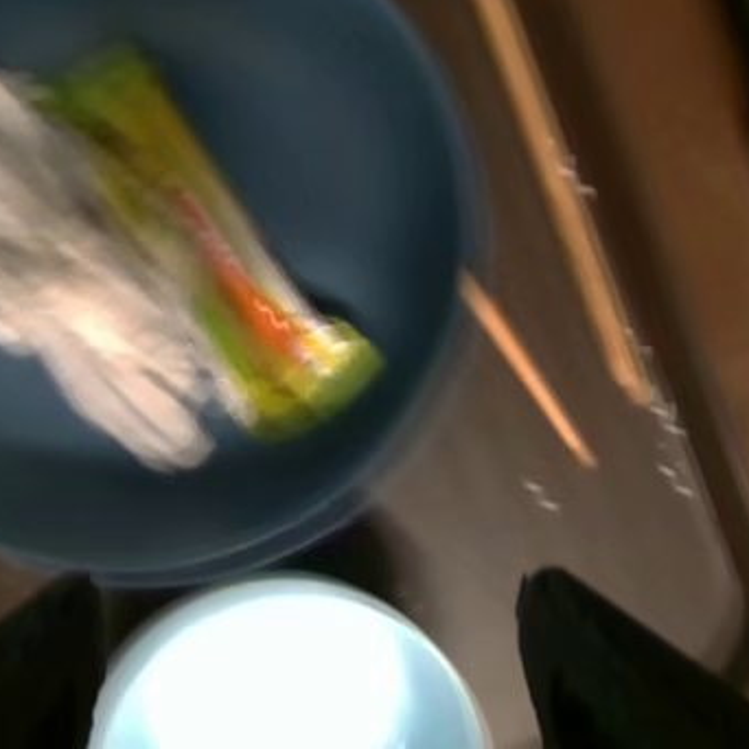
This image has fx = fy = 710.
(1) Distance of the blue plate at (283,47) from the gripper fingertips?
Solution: Approx. 19.3 cm
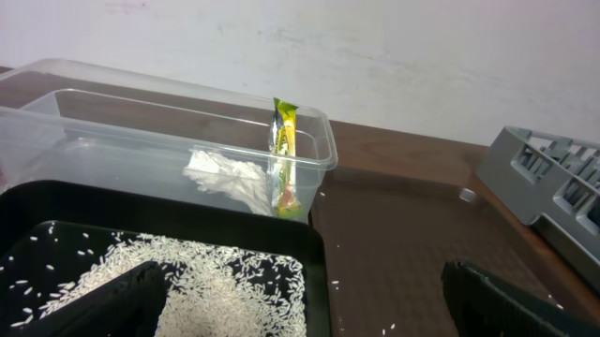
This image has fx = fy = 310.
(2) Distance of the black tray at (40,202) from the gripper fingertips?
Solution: Approx. 28.4 cm
